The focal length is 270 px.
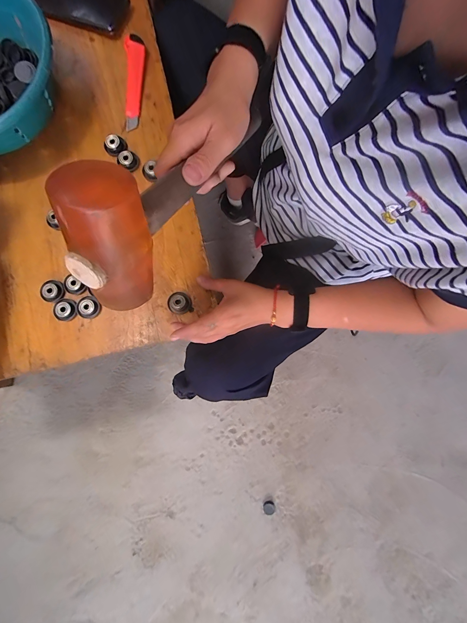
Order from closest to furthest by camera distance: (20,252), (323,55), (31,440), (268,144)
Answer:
1. (323,55)
2. (20,252)
3. (268,144)
4. (31,440)

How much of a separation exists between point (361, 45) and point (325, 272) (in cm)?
29.7

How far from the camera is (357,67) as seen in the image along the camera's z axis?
21.0 centimetres

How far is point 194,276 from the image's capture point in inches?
16.55

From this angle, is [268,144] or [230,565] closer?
[268,144]

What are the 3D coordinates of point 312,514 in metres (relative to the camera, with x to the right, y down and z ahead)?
(0.238, 0.607, 0.821)

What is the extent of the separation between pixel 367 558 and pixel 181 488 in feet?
1.902

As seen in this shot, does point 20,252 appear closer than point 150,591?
Yes

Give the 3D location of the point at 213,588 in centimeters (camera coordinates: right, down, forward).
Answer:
(-5.5, 78.0, 77.4)

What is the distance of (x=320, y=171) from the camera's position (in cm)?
25.8

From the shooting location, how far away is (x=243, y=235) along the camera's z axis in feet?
3.069

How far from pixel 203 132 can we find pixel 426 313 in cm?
30.8

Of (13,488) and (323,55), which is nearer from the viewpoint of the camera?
(323,55)

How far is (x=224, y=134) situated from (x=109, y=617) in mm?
1201

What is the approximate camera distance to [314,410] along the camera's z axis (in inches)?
34.56

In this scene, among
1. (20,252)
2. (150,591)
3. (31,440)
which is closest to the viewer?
(20,252)

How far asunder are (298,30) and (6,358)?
51.2 centimetres

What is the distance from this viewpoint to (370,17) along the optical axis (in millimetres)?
186

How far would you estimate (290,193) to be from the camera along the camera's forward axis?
42.0 cm

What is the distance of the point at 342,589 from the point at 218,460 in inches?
19.58

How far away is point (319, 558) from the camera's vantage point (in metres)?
0.797

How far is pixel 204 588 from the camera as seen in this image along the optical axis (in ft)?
2.554

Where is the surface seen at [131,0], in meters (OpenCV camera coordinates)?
(-0.174, -0.534, 0.471)
